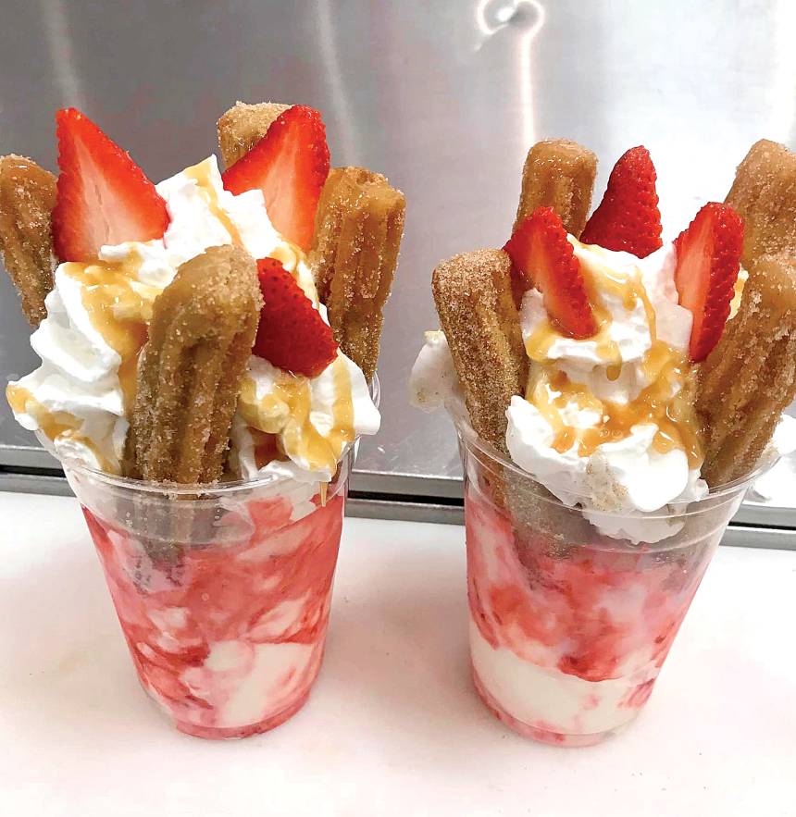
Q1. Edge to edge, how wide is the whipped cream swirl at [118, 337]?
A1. Just about 109 mm.

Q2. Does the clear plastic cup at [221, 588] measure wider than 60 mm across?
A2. yes

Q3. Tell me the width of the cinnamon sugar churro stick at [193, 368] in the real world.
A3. roughly 30 mm

